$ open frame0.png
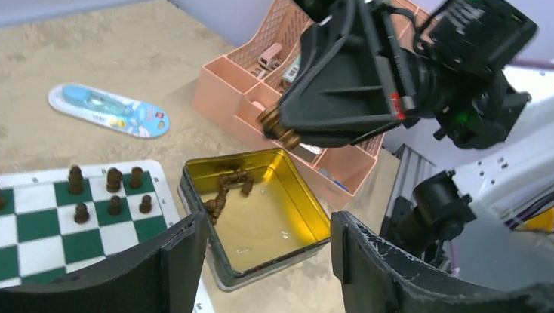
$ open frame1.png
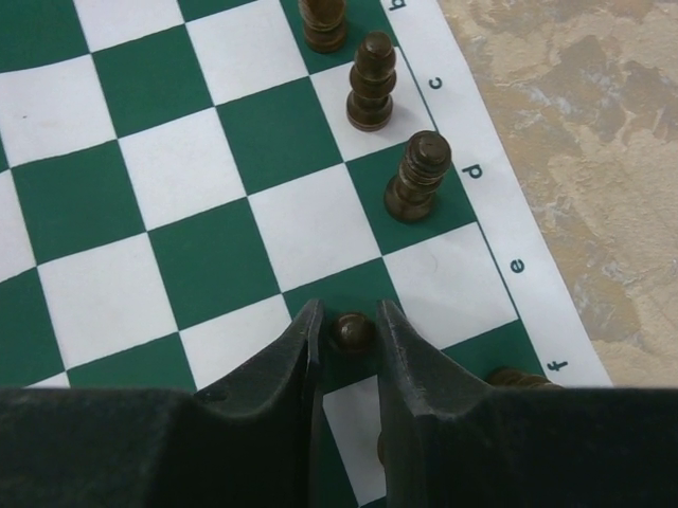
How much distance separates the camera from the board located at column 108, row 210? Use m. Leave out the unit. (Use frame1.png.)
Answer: 0.164
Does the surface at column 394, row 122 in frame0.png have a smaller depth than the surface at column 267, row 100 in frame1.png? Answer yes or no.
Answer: No.
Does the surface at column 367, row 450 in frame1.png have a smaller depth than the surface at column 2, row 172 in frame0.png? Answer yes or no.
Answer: Yes.
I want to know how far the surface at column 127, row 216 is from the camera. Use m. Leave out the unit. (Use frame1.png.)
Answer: 0.164
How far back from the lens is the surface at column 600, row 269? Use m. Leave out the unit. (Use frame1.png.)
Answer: 0.161
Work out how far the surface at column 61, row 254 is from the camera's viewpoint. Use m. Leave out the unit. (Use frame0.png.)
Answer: 0.351
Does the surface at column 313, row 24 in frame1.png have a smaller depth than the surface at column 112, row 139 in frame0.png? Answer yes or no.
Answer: Yes.
